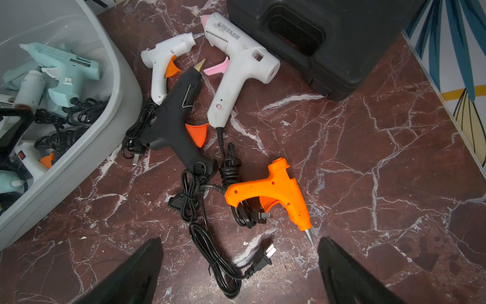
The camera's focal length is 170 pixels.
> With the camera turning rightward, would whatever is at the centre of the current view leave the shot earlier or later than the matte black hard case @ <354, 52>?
Earlier.
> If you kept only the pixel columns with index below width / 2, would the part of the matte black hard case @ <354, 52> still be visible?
No.
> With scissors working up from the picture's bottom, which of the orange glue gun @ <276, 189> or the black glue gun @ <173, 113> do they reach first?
The orange glue gun.
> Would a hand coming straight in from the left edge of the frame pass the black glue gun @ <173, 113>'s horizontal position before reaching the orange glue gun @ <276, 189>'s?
Yes.
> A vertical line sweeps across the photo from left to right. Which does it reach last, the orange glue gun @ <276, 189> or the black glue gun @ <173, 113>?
The orange glue gun.
